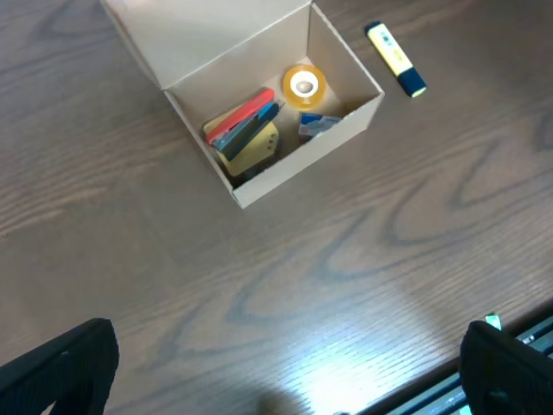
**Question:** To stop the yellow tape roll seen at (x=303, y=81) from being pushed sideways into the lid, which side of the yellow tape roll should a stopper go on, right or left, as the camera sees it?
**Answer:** Left.

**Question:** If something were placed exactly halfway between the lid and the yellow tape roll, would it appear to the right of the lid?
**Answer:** Yes.

